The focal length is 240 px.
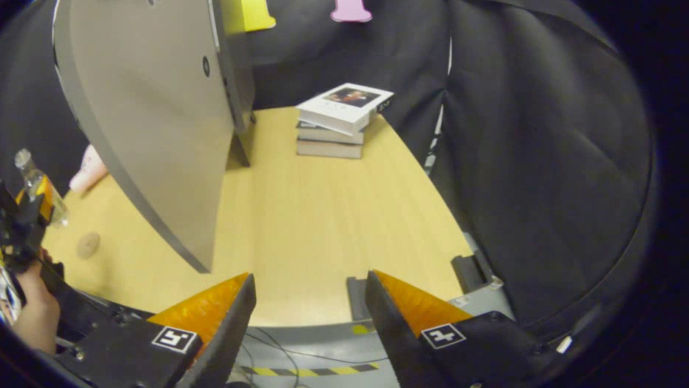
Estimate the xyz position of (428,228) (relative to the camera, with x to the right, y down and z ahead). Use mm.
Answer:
(151, 68, 398)

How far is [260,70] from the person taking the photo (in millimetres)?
679

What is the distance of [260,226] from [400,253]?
242mm

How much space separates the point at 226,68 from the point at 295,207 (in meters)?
0.323

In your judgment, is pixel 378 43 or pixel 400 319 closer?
pixel 400 319

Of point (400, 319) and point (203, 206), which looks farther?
point (203, 206)

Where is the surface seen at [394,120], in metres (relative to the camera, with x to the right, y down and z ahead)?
(0.217, -0.339, 0.924)

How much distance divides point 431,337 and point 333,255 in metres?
0.293

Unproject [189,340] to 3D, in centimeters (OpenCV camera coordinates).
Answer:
(-5.2, 6.3, 5.7)

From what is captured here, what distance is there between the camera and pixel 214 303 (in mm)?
97

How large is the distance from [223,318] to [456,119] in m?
1.093

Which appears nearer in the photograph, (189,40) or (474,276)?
(189,40)

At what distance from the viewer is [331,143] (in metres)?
0.523

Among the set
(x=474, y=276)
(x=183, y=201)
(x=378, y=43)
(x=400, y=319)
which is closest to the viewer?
(x=400, y=319)

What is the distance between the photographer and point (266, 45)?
621 mm

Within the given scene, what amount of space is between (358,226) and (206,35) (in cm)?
43.5

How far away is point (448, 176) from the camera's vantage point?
113.9 centimetres

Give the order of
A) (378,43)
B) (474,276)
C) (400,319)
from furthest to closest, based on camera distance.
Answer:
(378,43) > (474,276) > (400,319)

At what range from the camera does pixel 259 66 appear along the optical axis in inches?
26.24

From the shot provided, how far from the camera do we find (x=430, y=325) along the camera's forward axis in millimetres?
86

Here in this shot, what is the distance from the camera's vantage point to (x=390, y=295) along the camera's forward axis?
0.389ft

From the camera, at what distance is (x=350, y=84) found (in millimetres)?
629

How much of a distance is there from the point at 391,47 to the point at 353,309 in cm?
90.3
